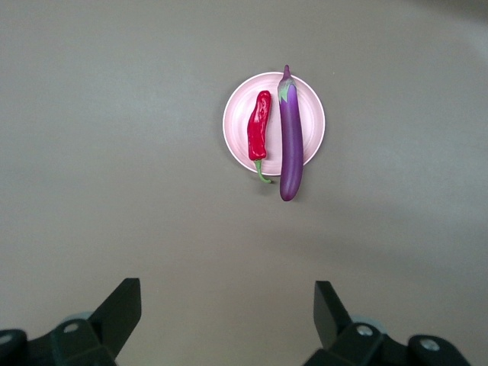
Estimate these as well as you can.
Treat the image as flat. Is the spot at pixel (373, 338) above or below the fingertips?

In the image, the spot at pixel (373, 338) is below the fingertips.

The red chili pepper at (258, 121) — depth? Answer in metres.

That's 0.562m.

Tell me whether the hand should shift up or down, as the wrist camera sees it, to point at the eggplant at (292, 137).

The answer is up.

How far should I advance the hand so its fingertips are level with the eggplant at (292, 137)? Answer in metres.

The eggplant at (292, 137): 0.390m.

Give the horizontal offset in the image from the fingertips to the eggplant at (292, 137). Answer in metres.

It comes to 0.094m to the right.

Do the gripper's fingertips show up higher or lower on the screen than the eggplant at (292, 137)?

The gripper's fingertips are lower in the picture.

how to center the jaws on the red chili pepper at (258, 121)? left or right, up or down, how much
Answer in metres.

0.032m to the right and 0.150m up, then it's aligned.

